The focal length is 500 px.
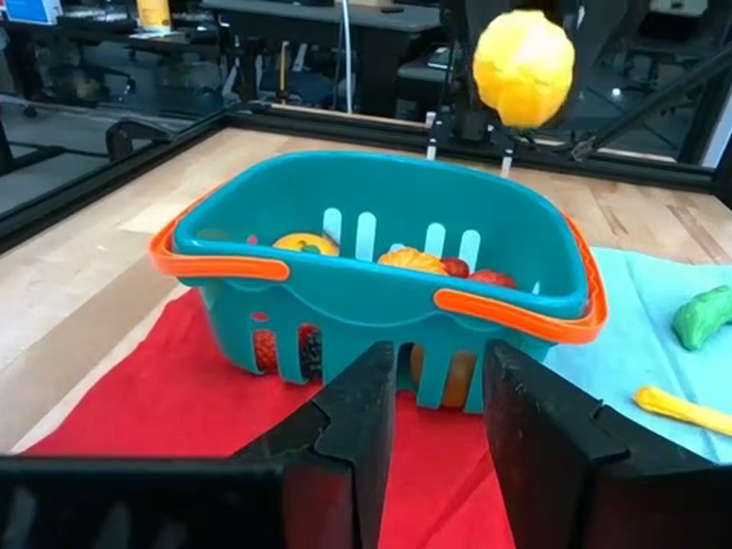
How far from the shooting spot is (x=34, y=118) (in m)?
3.656

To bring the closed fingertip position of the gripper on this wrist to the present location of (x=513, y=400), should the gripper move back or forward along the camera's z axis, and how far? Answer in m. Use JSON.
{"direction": "back", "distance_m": 0.027}

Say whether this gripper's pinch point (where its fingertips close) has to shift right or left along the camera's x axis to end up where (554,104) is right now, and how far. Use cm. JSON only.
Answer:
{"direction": "right", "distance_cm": 7.3}

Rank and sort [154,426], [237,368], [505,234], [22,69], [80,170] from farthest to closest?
[22,69]
[80,170]
[505,234]
[237,368]
[154,426]

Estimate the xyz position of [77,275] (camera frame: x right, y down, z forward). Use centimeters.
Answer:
(-22.1, 0.1, 39.0)

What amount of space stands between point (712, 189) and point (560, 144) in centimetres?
22.4

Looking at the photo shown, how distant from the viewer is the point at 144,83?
11.906ft

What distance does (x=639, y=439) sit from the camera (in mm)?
61

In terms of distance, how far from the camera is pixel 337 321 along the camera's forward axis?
24.4cm

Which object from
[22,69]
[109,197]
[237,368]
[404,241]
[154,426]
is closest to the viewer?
[154,426]

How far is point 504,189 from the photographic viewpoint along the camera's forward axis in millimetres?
345

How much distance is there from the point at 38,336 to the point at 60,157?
3.230 meters

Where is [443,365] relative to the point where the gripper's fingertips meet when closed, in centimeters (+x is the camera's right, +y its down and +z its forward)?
(2.3, 2.7, 14.4)

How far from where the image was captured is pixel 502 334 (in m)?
0.234

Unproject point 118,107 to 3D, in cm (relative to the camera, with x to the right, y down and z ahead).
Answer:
(-177.6, -120.1, 365.6)

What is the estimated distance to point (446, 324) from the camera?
233 millimetres

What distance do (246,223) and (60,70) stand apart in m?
4.147

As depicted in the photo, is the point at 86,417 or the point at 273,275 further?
the point at 86,417

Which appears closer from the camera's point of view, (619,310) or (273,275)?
(273,275)

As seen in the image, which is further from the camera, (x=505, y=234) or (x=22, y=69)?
(x=22, y=69)

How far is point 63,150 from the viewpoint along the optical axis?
3.159 metres

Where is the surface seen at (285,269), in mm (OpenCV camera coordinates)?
(-36, -2, 229)

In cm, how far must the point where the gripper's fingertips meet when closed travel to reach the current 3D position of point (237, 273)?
15.0

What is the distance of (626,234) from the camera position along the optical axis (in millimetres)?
535

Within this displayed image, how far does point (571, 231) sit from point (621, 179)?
0.471m

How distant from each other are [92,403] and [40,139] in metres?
3.708

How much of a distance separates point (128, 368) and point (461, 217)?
24.1cm
